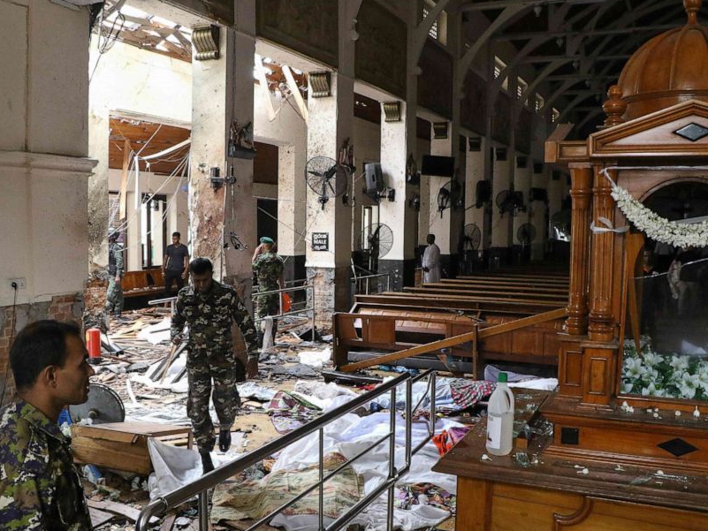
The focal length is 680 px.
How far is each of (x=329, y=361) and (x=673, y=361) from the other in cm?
653

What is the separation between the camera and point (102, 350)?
979 centimetres

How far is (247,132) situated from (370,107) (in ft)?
34.2

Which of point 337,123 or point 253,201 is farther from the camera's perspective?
point 337,123

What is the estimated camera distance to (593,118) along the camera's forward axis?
2924 centimetres

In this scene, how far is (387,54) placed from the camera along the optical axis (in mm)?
13189

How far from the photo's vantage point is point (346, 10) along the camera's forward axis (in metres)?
11.4

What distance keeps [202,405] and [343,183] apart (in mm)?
6753

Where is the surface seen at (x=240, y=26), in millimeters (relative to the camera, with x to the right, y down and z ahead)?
(-1436, -3030, 8691)

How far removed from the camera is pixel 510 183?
20.8m

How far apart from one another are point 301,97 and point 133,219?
17.8ft

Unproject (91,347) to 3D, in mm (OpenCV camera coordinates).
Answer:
(-3390, 1062, 8821)

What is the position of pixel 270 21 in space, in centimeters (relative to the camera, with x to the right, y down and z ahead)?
(-114, -335, 941)

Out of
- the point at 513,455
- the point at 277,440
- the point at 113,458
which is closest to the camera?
the point at 277,440

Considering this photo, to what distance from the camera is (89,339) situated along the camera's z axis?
350 inches

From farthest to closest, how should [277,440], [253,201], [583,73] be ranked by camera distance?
[583,73] → [253,201] → [277,440]

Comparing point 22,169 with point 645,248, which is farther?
point 22,169

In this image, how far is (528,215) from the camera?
23.5 meters

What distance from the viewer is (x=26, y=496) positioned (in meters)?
1.95

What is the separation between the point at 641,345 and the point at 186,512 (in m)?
3.03

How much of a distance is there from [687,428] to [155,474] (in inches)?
139

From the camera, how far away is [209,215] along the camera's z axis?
8.51 meters
